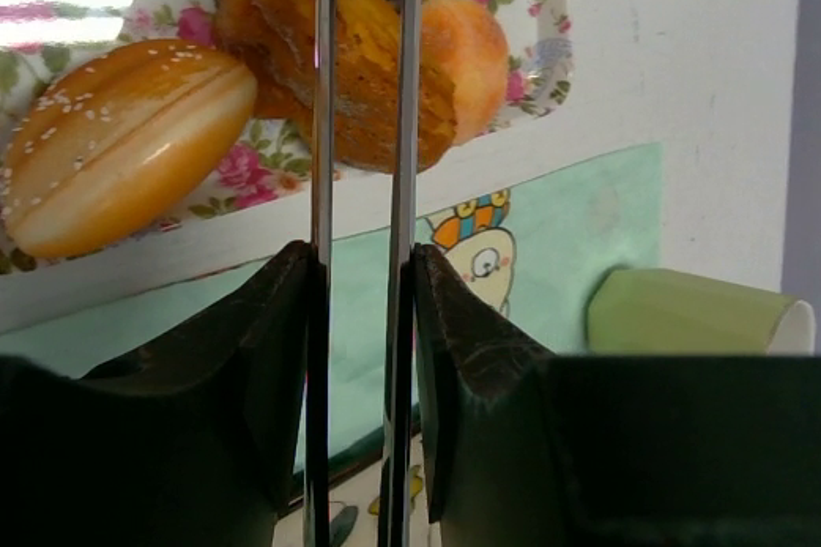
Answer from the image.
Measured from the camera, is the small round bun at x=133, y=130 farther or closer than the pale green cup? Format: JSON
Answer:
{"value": "closer"}
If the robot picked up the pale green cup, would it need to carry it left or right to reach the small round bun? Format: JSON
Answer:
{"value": "left"}
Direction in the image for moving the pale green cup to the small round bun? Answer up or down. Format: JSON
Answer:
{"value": "up"}
